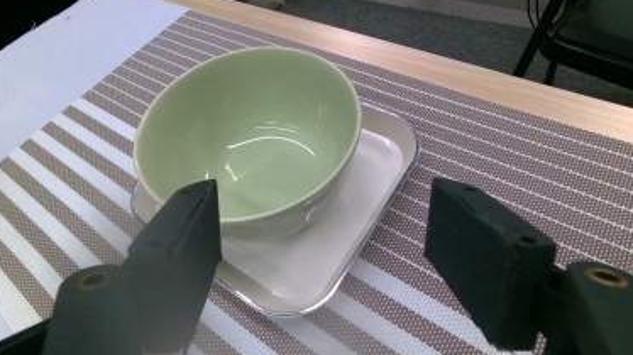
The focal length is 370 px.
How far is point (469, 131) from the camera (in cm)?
25.2
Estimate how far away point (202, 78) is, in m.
0.227
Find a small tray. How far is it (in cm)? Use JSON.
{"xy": [283, 274], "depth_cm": 21.2}
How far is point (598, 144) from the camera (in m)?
0.230
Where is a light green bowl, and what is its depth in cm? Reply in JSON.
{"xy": [249, 125], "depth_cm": 25.0}
